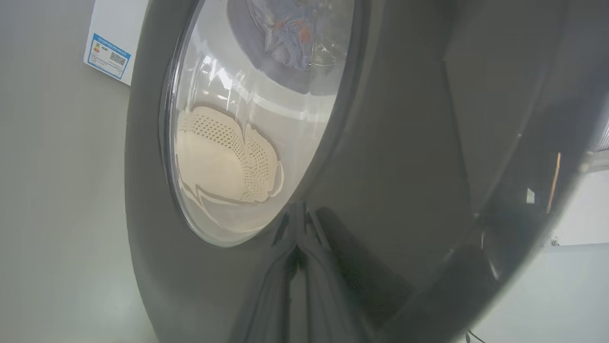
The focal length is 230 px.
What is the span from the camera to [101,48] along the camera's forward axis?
0.46 metres

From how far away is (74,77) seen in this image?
0.50 meters

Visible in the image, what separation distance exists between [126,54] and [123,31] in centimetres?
6.2

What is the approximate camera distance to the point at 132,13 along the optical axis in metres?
0.38

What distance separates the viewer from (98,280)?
46.1 cm

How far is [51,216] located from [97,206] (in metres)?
0.08

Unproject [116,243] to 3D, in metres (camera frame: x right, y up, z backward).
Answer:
(-0.420, -0.132, -0.499)

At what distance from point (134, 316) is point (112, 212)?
23.3 centimetres

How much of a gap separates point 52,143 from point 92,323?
1.236 ft

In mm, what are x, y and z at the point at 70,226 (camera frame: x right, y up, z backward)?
(-480, -86, -449)

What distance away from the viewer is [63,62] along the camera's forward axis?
485 millimetres

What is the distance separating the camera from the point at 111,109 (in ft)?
1.78

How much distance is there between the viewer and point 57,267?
0.42 metres

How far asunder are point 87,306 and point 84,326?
0.04 m

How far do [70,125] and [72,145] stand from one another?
1.76 inches

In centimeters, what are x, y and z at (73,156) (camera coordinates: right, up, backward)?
(-49.9, 5.7, -47.6)

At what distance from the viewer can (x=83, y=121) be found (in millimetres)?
498

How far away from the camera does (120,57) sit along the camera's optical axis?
1.557 ft
